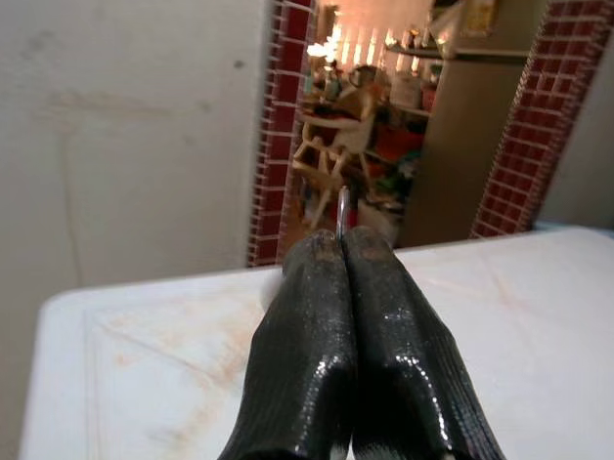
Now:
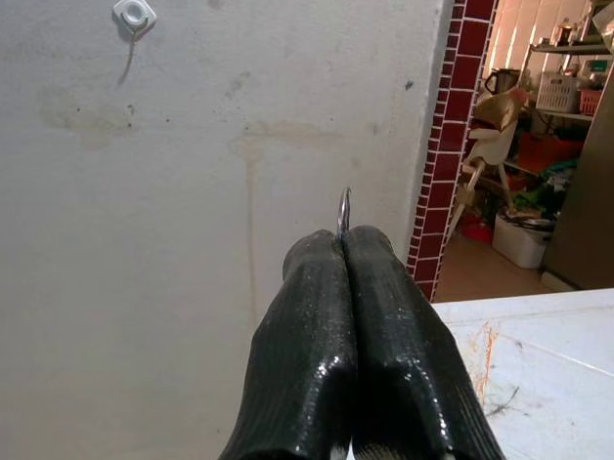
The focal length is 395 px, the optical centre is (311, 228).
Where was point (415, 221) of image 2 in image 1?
[254, 201]
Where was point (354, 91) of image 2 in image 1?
[180, 65]
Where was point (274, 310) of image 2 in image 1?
on the gripper
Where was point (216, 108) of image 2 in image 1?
[10, 71]
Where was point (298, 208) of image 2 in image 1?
[127, 187]
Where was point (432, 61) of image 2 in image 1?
[260, 42]
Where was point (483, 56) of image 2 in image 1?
[306, 41]
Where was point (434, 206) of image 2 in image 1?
[271, 186]
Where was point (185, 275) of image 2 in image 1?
out of view
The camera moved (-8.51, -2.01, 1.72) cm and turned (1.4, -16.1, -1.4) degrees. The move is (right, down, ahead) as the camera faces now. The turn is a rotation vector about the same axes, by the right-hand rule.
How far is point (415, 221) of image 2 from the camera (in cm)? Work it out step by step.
Same point in image 1: (254, 201)
Lens distortion: small
Without the rotation = (254, 201) rotated by (-1.4, 16.1, 1.4) degrees = (366, 211)
Disparity in x = 366 − 415 = -49 px
Pixels from centre = 366 − 311 = 55 px
Depth = (focal length × move right − pixels from centre × move ahead) / disparity = (395 × (-8.51) − 55 × 1.72) / (-49) = (-3361.45 − 94.6) / (-49) = -3456.05 / (-49) = 70.5 cm
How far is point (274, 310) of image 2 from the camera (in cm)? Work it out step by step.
Same point in image 1: it moves with the camera, so can't triangulate
Depth ≈ 6.7 cm
